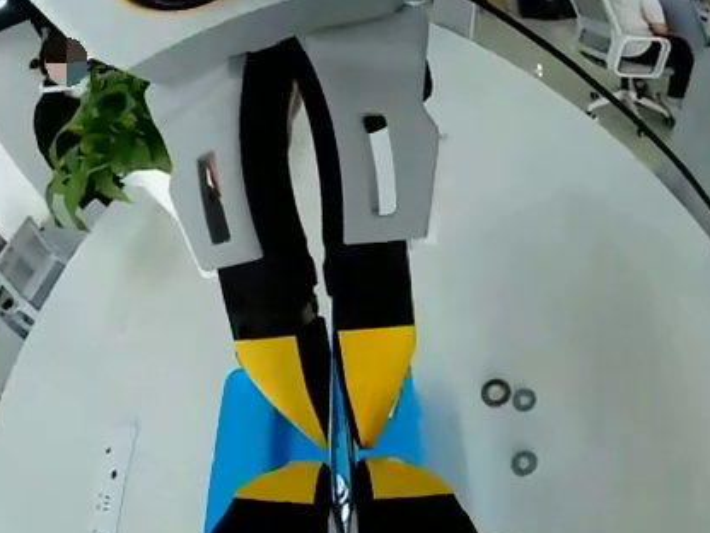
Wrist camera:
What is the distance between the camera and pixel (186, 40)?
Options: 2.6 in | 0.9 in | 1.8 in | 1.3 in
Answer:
2.6 in
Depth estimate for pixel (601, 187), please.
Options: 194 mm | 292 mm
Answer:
292 mm
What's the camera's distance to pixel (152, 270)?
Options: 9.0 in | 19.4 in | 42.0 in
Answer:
19.4 in
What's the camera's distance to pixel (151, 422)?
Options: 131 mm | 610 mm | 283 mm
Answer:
283 mm
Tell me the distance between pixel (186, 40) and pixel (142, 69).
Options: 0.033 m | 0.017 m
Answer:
0.017 m
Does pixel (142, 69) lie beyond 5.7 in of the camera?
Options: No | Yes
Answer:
No
